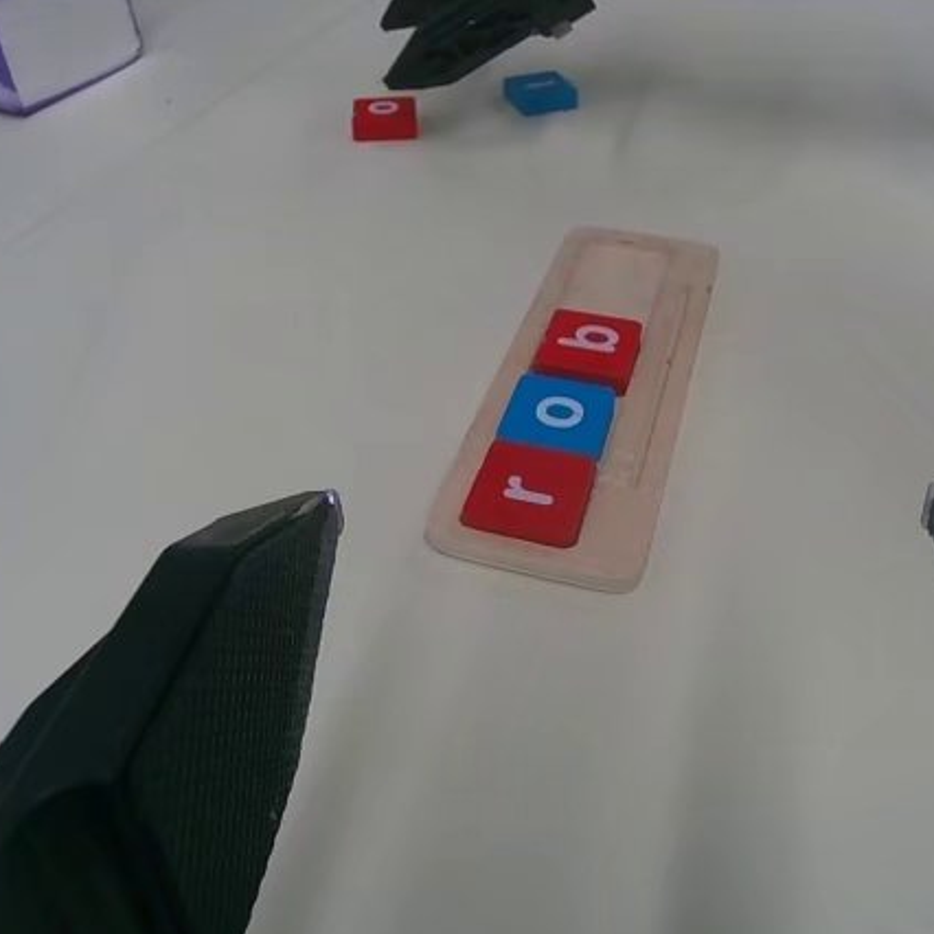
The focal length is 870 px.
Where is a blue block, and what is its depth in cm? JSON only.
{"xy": [540, 95], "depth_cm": 38.2}
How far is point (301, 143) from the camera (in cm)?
36.4
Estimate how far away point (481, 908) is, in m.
0.149
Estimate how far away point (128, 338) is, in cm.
26.2
